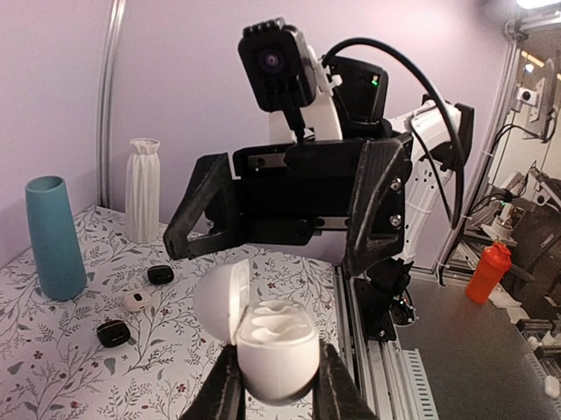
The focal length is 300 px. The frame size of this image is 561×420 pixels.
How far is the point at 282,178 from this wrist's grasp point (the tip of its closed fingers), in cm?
12.8

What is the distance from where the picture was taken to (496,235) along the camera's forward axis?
112.5cm

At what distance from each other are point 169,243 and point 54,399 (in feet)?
1.220

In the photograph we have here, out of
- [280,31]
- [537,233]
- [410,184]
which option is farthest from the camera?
[537,233]

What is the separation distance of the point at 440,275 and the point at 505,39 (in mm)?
685

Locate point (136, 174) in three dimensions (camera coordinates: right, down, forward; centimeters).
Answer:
(-30.4, -6.8, 59.3)

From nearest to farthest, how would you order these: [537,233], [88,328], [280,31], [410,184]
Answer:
[280,31], [88,328], [410,184], [537,233]

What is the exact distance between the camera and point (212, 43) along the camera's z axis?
0.634m

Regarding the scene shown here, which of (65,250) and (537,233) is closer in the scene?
(65,250)

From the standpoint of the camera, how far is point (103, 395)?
0.307 m

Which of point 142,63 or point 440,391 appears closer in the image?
point 440,391

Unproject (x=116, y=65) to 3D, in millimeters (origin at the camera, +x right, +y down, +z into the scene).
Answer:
(-440, -384, 671)

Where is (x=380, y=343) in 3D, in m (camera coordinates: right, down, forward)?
(0.200, 0.266, 0.514)

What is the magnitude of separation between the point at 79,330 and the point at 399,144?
0.519 metres

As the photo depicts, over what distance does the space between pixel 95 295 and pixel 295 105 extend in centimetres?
51.7

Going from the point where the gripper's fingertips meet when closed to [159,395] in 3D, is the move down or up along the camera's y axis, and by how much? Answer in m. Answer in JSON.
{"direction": "down", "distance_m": 0.213}

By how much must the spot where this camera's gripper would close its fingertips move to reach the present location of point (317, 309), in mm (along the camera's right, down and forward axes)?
(81, 160, 489)

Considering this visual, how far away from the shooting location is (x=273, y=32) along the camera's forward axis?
0.459 feet

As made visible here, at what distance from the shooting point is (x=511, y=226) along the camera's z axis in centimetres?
110.2

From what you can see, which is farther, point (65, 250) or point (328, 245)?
point (328, 245)

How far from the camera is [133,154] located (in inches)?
23.09

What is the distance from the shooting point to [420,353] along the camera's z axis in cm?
49.4

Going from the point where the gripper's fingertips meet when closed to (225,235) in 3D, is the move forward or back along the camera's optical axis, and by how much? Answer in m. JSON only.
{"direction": "forward", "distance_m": 0.097}

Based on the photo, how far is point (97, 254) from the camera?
1.912 ft

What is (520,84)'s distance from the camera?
554mm

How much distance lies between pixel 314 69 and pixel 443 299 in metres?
0.730

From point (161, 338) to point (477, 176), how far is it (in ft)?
2.672
